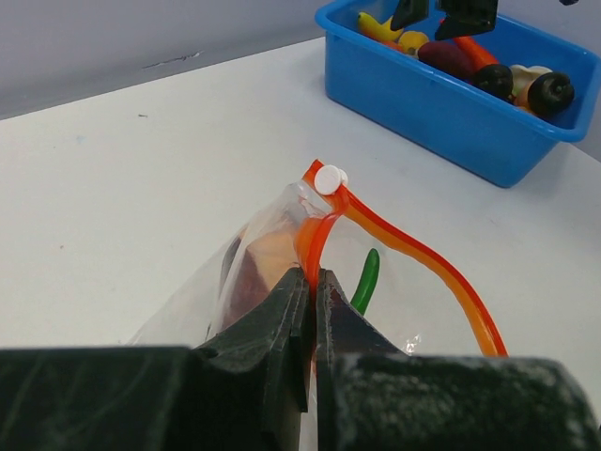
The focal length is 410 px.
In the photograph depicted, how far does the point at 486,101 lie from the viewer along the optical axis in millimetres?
484

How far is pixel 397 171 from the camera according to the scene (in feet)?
1.867

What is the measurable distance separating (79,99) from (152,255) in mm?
314

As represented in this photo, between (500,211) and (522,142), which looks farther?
(500,211)

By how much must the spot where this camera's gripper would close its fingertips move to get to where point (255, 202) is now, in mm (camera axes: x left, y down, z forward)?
(58, -46, 347)

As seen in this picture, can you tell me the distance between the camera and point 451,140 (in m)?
0.566

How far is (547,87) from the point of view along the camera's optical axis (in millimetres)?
578

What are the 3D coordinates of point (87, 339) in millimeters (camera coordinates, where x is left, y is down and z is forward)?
(185, 100, 366)

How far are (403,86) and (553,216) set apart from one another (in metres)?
0.281

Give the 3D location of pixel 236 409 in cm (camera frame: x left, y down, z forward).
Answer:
(0.8, 2.2, 4.9)

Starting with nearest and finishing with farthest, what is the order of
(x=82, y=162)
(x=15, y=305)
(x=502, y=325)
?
(x=15, y=305) < (x=502, y=325) < (x=82, y=162)

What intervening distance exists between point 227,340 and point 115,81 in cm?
64.6

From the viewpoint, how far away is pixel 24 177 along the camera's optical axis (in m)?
0.475

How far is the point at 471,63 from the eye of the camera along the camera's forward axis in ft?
2.273

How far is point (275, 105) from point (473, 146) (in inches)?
11.74

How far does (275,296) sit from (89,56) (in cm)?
61.7

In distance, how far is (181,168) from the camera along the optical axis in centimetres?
51.7

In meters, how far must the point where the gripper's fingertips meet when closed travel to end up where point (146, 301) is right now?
0.295

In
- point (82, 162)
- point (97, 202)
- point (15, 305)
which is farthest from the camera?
point (82, 162)

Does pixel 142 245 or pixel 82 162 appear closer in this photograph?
pixel 142 245

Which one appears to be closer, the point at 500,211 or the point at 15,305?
the point at 15,305

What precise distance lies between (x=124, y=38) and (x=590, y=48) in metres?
0.727

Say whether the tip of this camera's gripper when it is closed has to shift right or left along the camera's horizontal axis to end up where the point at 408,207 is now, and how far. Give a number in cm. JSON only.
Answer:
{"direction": "right", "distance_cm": 13.5}

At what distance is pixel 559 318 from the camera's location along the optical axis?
440 millimetres

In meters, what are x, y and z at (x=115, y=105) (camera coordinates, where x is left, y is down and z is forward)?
(0.253, -0.165, 0.579)

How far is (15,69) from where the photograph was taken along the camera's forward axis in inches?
21.57

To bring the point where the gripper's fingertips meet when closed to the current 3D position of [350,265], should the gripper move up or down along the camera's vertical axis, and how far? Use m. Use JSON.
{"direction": "down", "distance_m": 0.026}
